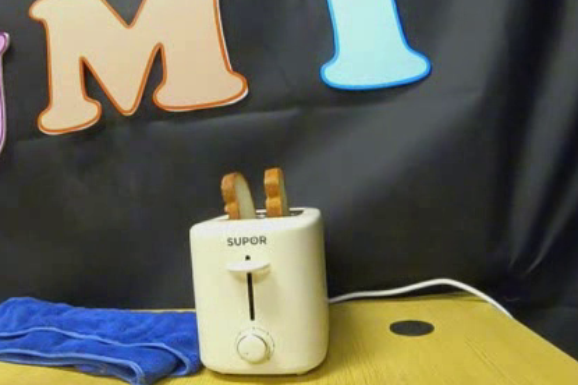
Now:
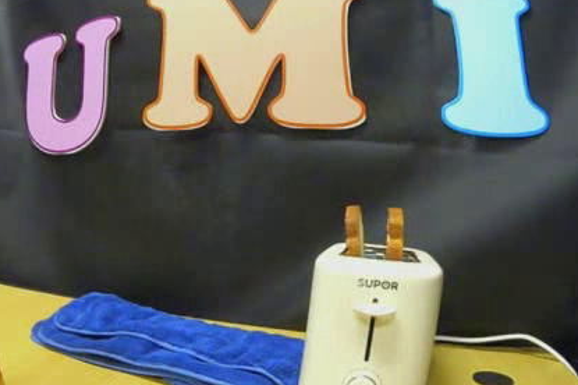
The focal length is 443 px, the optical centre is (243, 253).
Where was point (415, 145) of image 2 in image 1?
[301, 109]
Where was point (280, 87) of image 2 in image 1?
[162, 74]
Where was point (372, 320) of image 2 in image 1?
[248, 277]
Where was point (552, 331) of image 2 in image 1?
[474, 272]
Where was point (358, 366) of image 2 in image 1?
[246, 326]
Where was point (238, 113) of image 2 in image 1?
[126, 106]
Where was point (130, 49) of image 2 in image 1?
[20, 61]
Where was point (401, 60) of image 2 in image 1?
[277, 30]
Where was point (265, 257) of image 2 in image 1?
[171, 240]
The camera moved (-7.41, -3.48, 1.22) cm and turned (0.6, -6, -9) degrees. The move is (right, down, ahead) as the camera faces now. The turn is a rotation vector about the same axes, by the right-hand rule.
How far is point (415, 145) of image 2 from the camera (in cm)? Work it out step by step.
Match in image 1: (301, 109)
Lens distortion: too large to triangulate
Estimated depth ~ 63.2 cm
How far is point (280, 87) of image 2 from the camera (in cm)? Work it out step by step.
Match in image 1: (162, 74)
Lens distortion: too large to triangulate
Estimated depth ~ 69.0 cm
